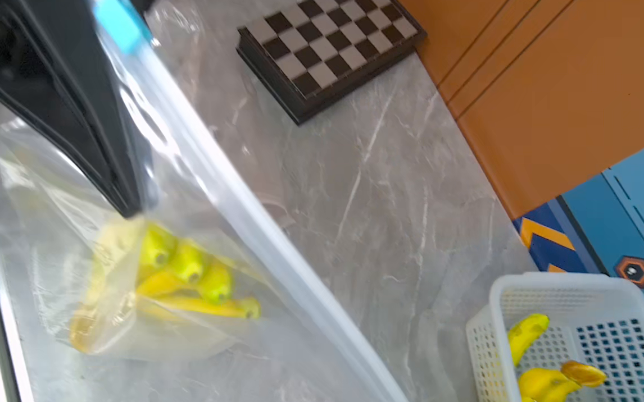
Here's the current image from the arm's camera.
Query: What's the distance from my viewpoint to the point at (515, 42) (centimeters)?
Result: It's about 63.2 centimeters away.
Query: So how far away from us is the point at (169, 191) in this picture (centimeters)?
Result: Estimated at 14.1 centimeters.
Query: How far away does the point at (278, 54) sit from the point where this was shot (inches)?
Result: Close to 23.7 inches.
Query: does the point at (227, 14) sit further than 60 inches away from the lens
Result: no
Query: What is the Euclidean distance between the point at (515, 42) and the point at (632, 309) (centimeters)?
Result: Roughly 40.6 centimeters.
